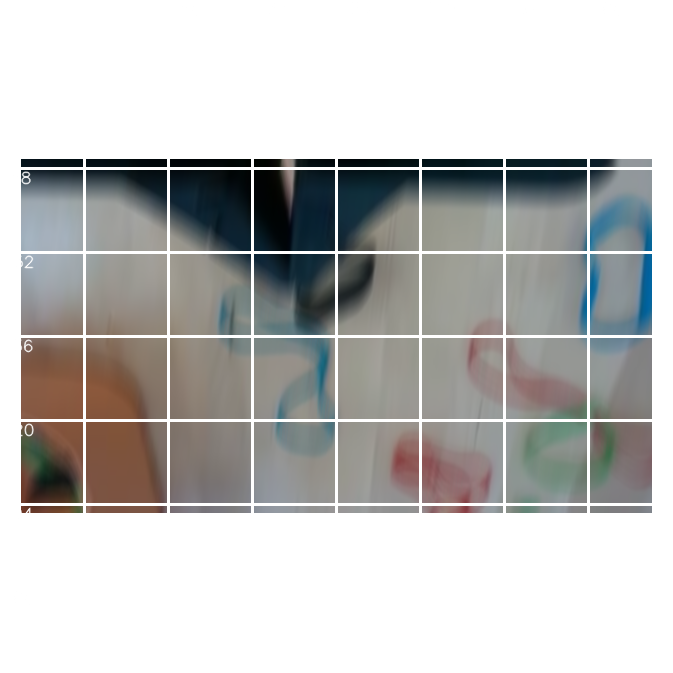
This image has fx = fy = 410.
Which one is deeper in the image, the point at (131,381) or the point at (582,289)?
The point at (131,381)
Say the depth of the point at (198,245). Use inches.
9.5 inches
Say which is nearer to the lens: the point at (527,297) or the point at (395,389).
The point at (527,297)
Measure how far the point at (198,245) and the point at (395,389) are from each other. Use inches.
5.9 inches
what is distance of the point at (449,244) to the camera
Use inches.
8.6 inches
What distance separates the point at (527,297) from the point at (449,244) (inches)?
2.1 inches
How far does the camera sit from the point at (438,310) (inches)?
9.2 inches
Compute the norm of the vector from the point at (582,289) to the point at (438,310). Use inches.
3.0 inches
